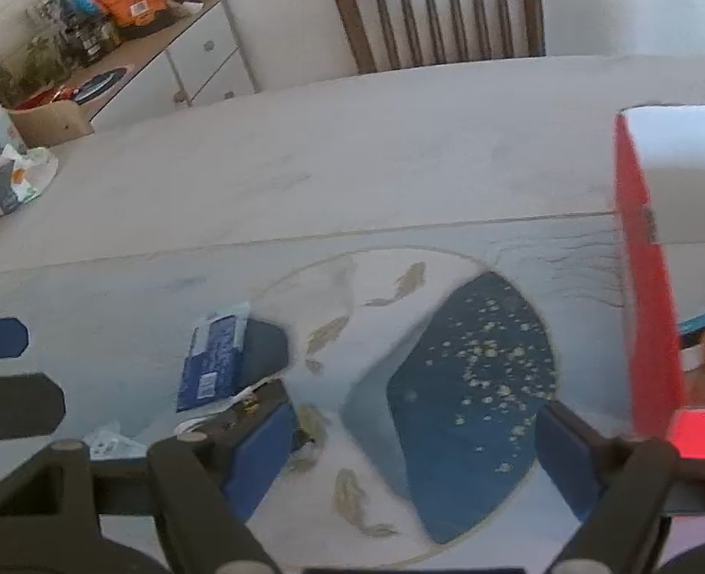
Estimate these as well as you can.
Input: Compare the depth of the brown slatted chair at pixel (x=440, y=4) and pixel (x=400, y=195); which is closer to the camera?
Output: Pixel (x=400, y=195)
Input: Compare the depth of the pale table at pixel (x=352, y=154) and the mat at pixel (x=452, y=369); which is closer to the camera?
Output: The mat
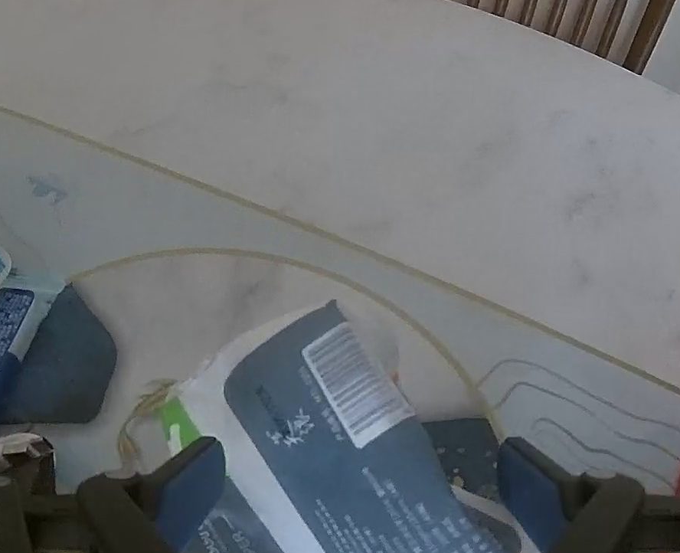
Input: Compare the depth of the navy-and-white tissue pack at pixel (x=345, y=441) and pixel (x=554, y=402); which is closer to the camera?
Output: The navy-and-white tissue pack at pixel (x=345, y=441)
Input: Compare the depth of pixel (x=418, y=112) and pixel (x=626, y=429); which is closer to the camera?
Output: Pixel (x=626, y=429)
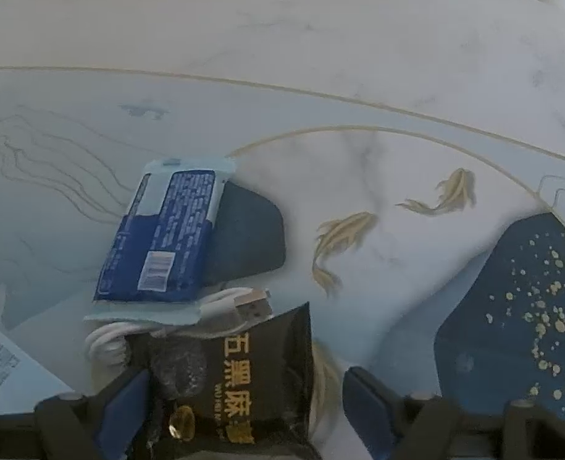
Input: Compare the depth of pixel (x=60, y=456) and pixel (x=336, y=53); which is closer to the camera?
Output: Pixel (x=60, y=456)
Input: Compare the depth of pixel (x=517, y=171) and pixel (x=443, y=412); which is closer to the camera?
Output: Pixel (x=443, y=412)
